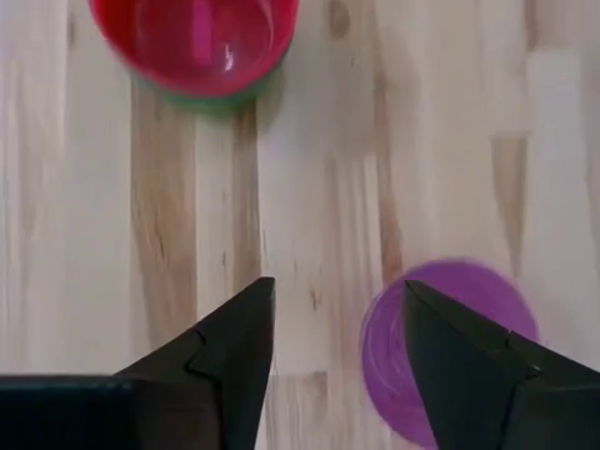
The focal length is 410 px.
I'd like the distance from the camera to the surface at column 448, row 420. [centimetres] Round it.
8 cm

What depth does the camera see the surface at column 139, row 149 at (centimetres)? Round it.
29 cm

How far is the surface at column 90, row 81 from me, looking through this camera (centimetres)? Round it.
29 cm

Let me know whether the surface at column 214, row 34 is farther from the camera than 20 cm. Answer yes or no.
yes

